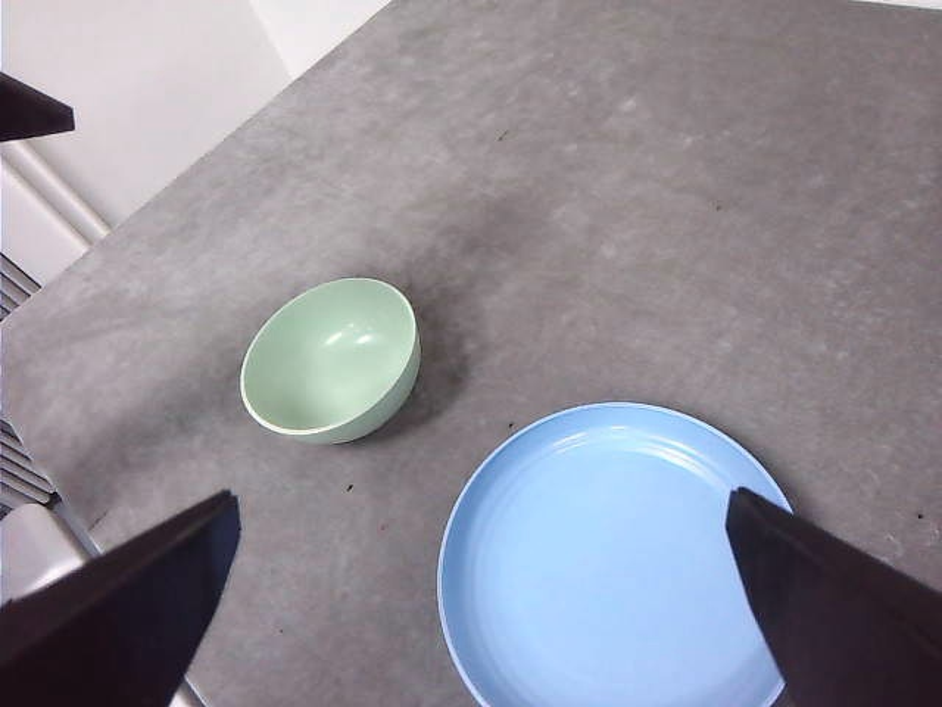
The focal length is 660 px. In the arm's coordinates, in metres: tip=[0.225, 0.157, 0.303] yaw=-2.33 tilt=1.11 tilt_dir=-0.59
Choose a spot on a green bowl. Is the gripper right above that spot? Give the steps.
Green bowl: at (331, 364)
Going straight down, the gripper lands: below the image
Gap right in the image ≈ -0.213 m
Gap up in the image ≈ 0.286 m
Image right, in the arm's axes = (cos(yaw), sin(yaw)) = (cos(-2.33), sin(-2.33)) = (-0.688, -0.725)
Image up, in the arm's axes = (-sin(yaw), cos(yaw)) = (0.725, -0.688)
Move = gap right * image right + gap up * image up = -0.213 * (-0.688, -0.725) + 0.286 * (0.725, -0.688) = (0.354, -0.042) m
New position = tip + move = (0.225, 0.157) + (0.354, -0.042) = (0.579, 0.115) m
Distance to move = sqrt(0.354^2 + (-0.042)^2) = 0.356 m
Lined up (within 0.02 m)? 0.356 >= 0.02, so no
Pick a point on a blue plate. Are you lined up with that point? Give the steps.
Blue plate: at (590, 589)
Going straight down, the gripper lands: below the image
Gap right in the image ≈ -0.022 m
Gap up in the image ≈ 0.086 m
Image right, in the arm's axes = (cos(yaw), sin(yaw)) = (cos(-2.33), sin(-2.33)) = (-0.688, -0.725)
Image up, in the arm's axes = (-sin(yaw), cos(yaw)) = (0.725, -0.688)
Move = gap right * image right + gap up * image up = -0.022 * (-0.688, -0.725) + 0.086 * (0.725, -0.688) = (0.077, -0.043) m
New position = tip + move = (0.225, 0.157) + (0.077, -0.043) = (0.302, 0.114) m
Distance to move = sqrt(0.077^2 + (-0.043)^2) = 0.088 m
Lined up (within 0.02 m)? 0.088 >= 0.02, so no
